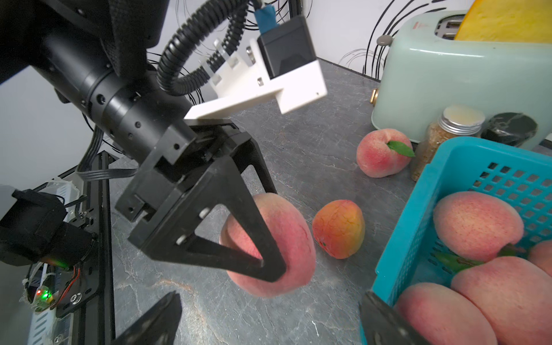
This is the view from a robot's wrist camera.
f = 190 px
(1) On a mirror-reversed display of this view, which side of the leafed peach at (383, 155) would the pink-red round toy peach at (286, 239) show up on, right or left?
Solution: Right.
(2) Suppose I flip the picture like a mirror. Where does the pink-red round toy peach at (286, 239) land relative to the leafed peach at (383, 155): right or left?
Solution: Right.
(3) Moving your eyes downward from the top of the picture, which do you hit first: the pink-red round toy peach at (286, 239) or the leafed peach at (383, 155)?
Solution: The leafed peach.
